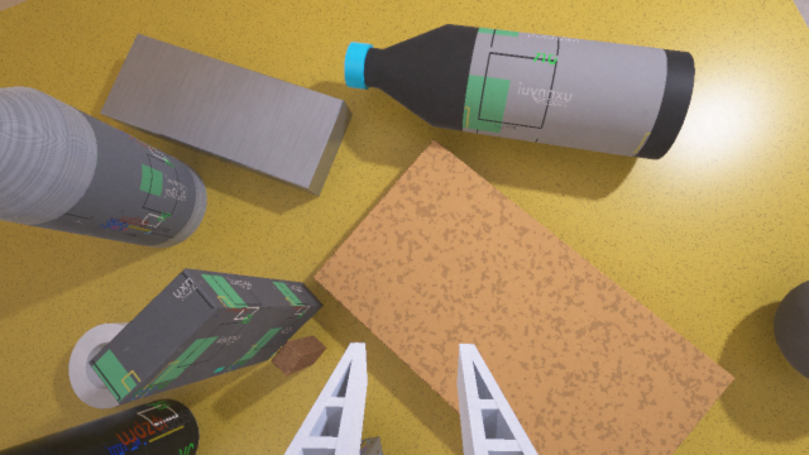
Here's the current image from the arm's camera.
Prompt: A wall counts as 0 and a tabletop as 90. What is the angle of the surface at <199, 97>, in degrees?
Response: 90 degrees.

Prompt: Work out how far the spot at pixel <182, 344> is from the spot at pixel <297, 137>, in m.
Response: 0.18 m.

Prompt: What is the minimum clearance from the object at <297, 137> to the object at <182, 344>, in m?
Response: 0.06 m.

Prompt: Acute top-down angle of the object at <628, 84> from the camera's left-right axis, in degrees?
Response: 12 degrees.

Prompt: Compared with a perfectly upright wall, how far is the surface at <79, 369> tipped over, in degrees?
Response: 89 degrees.

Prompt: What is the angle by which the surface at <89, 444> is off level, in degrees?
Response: 90 degrees.

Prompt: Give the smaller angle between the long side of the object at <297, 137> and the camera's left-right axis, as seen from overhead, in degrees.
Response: 21 degrees.

